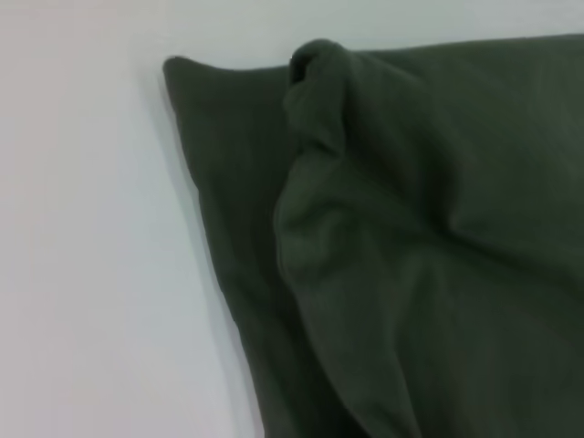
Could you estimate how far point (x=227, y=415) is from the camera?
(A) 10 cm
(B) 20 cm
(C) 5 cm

(B)

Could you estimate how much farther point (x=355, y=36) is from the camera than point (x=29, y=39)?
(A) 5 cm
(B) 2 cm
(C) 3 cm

(A)

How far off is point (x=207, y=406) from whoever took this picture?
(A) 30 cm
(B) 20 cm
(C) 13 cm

(B)

